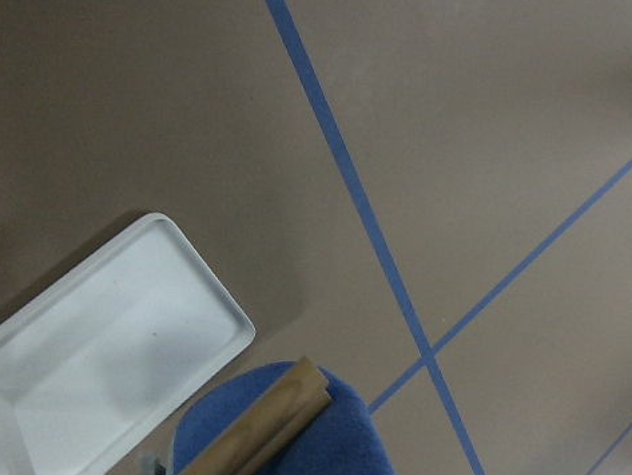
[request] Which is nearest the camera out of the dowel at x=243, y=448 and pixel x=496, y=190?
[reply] The dowel at x=243, y=448
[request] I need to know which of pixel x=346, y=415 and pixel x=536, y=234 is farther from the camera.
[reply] Pixel x=536, y=234
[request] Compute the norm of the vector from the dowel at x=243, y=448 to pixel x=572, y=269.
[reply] 47 centimeters
